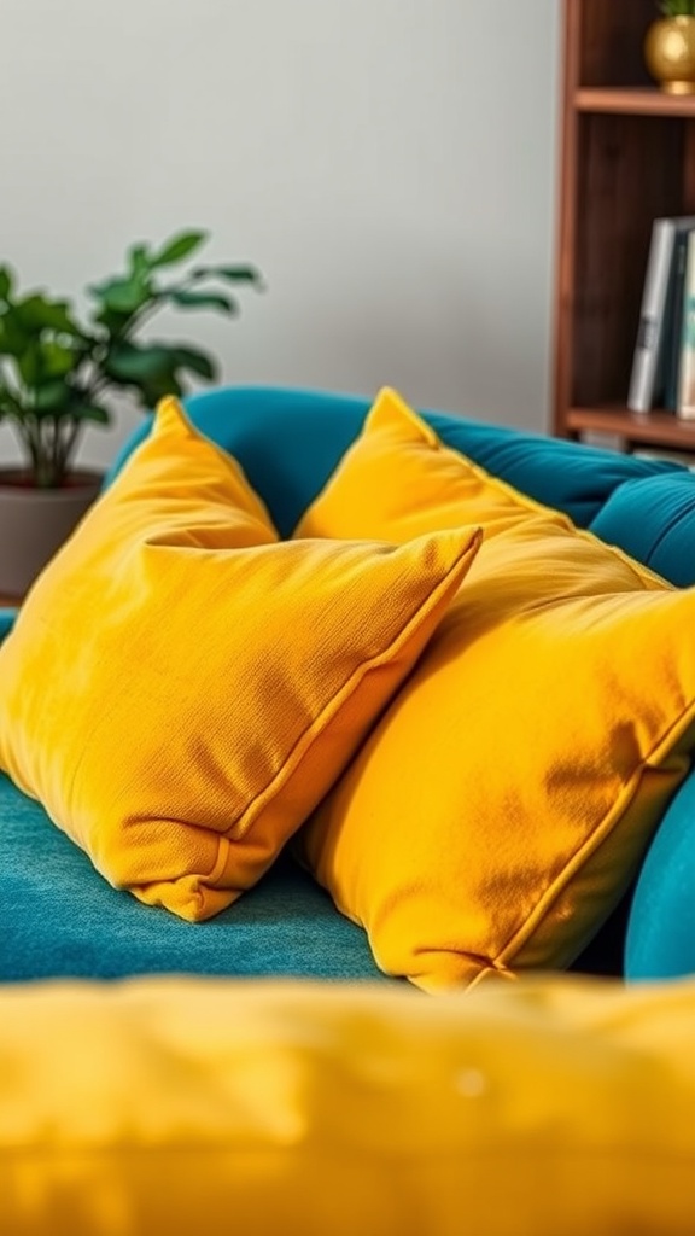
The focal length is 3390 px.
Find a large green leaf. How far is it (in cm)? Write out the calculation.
Pixel: (140, 362)
Edges: (104, 366), (175, 359)
Apparent span = √((175 − 104)² + (366 − 359)²) = 71 px
Actual span ≈ 10.1 cm
Depth = focal length × actual span / apparent span = 3390 × 10.1 / 71 = 482.2 cm
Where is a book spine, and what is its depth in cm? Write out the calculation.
Pixel: (652, 315)
Edges: (637, 409), (664, 219)
Apparent span = √((664 − 637)² + (409 − 219)²) = 192 px
Actual span ≈ 25.9 cm
Depth = focal length × actual span / apparent span = 3390 × 25.9 / 192 = 457.3 cm
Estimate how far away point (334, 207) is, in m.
5.13
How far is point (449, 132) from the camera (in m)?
5.01
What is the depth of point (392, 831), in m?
3.22
